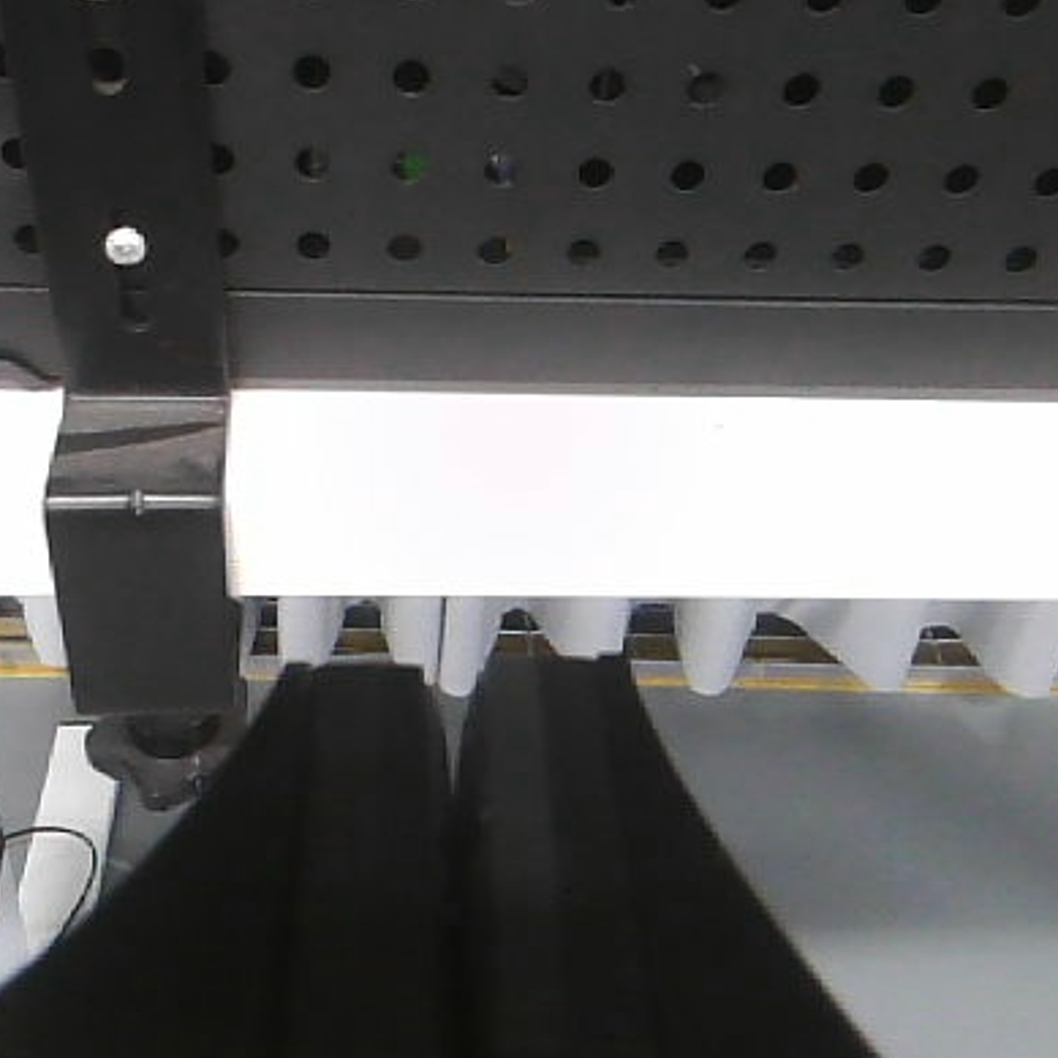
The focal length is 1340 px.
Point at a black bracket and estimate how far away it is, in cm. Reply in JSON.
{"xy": [107, 53], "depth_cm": 21.8}
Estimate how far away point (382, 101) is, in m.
0.229
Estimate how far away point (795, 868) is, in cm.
117.8
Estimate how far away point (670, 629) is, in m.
1.343
